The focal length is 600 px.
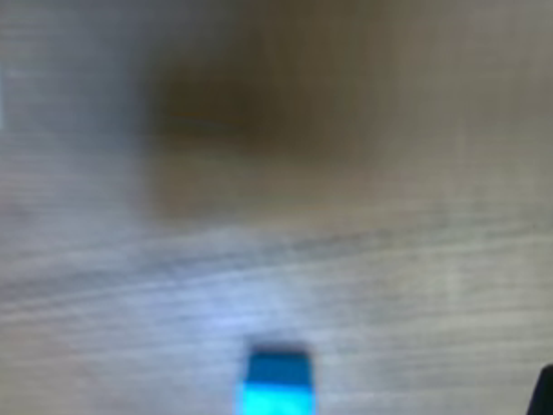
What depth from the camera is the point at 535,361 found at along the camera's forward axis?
23.5cm

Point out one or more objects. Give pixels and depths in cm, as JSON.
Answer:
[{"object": "blue cube", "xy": [276, 399], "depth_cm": 21.4}]

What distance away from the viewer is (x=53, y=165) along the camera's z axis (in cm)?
22.5

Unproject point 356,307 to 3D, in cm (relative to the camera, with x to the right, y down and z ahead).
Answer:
(3.1, 3.9, 23.3)

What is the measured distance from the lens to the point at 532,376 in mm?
236

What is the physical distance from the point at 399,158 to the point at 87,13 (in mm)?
127

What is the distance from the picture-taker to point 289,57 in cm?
21.7

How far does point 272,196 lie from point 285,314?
1.85 inches

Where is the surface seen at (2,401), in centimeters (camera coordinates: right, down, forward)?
(-11.6, 8.2, 24.3)

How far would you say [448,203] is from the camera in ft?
0.737

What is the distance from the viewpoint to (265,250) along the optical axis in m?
0.229

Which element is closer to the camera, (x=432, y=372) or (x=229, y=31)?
(x=229, y=31)

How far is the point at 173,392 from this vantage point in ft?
0.790

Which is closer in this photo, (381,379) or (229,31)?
(229,31)

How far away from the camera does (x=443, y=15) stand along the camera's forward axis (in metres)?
0.213

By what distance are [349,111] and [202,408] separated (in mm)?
133

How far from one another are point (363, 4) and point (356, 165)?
0.188 ft
